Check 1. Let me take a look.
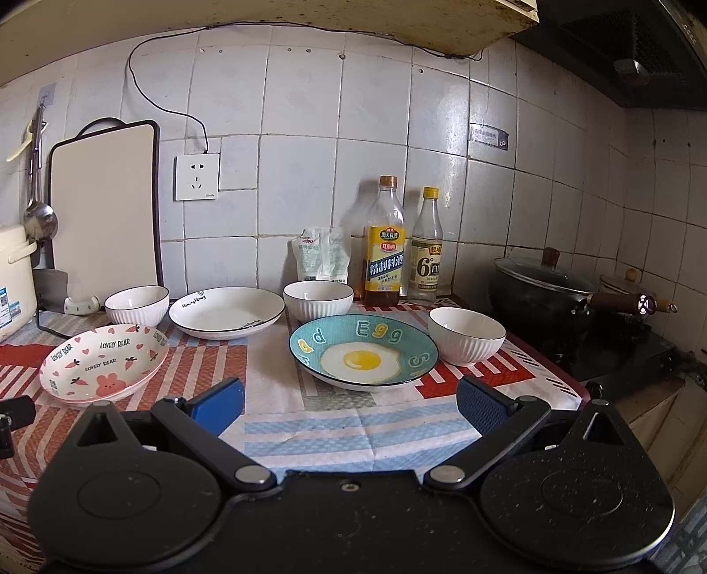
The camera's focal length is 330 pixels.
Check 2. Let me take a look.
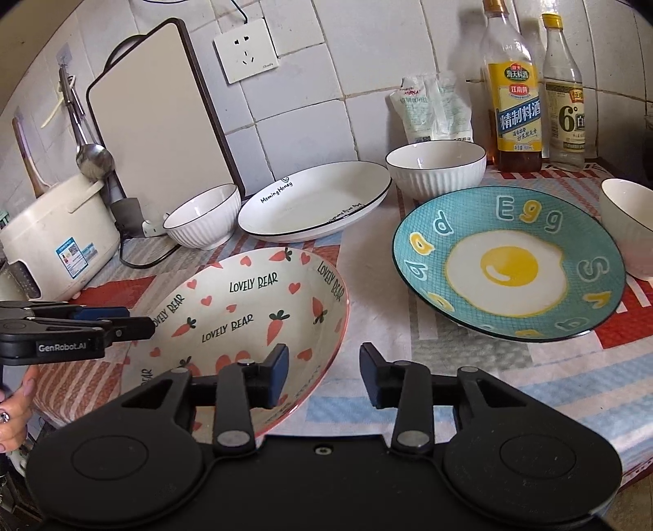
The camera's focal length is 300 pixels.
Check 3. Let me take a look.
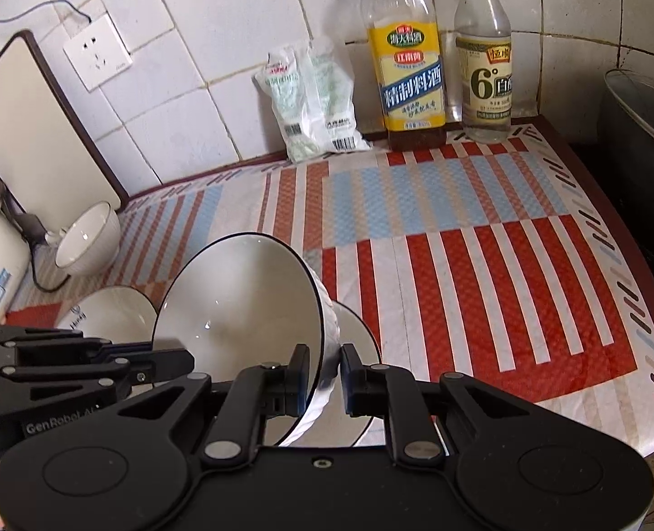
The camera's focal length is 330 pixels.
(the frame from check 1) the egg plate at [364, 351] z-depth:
18 inches
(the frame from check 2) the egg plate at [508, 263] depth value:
9 inches
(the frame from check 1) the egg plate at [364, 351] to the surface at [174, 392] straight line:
10 inches
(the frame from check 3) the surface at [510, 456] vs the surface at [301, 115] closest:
the surface at [510, 456]
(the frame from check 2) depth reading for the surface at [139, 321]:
8 inches
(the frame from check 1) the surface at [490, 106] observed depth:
25 inches
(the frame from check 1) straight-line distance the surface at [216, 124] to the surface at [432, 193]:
18 inches
